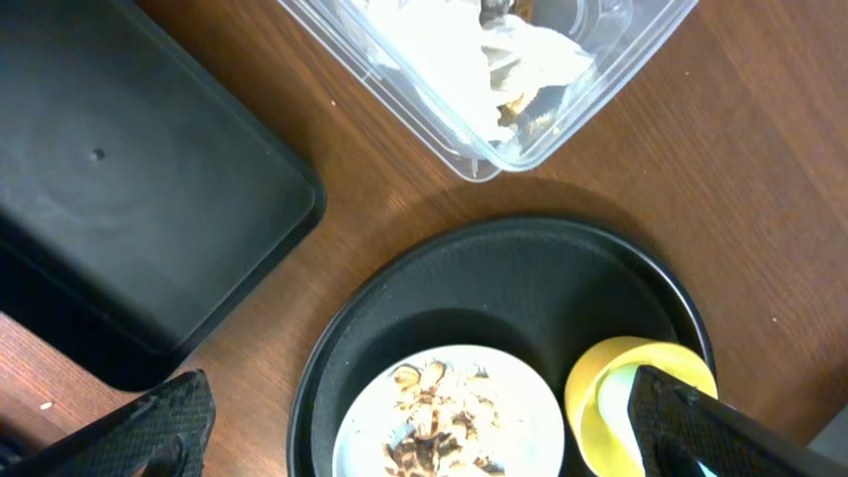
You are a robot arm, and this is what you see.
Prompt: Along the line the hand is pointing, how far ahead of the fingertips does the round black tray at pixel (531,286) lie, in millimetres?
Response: ~226 mm.

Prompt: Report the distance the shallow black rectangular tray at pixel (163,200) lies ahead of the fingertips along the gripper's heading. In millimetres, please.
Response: ~203 mm.

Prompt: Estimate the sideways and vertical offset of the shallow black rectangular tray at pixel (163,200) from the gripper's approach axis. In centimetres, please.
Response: Left 18.0 cm, down 3.3 cm.

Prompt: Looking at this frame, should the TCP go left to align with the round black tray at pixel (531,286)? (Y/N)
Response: N.

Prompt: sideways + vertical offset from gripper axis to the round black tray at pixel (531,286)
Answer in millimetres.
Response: Right 86 mm, down 116 mm.

